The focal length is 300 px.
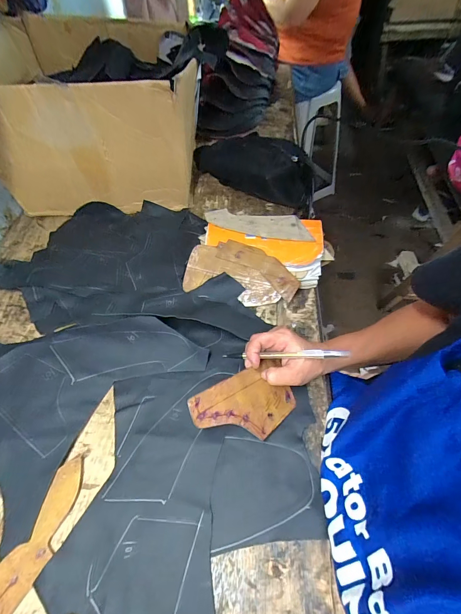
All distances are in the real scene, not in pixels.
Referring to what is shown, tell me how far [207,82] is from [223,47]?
93 millimetres

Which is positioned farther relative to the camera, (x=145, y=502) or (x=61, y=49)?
(x=61, y=49)

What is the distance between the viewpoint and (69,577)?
1.007ft

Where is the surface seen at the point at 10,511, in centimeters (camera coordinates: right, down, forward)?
(-24.7, 23.0, 34.1)

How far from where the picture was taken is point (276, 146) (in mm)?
614

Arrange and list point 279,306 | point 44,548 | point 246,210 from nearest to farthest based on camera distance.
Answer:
point 44,548 < point 279,306 < point 246,210

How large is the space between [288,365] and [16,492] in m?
0.347

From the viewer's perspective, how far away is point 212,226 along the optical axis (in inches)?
21.10

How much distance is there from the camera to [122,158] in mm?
541

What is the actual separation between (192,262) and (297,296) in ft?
0.612

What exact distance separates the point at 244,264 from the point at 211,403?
0.813 feet

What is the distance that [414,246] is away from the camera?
1.617m

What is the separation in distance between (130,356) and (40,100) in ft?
1.350

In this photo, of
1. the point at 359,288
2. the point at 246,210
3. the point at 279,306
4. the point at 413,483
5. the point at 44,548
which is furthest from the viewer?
the point at 359,288

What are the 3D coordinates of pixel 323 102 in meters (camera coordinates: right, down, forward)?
(0.434, -0.950, 1.411)

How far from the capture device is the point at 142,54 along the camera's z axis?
675mm

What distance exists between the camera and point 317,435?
1.240 ft

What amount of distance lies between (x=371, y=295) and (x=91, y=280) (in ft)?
4.204

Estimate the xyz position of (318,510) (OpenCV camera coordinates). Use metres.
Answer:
(0.096, 0.221, 0.329)

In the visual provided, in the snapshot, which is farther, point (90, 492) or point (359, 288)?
point (359, 288)

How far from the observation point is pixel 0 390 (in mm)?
411

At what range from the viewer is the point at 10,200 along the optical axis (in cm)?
64.5

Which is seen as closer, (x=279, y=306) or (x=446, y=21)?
(x=279, y=306)
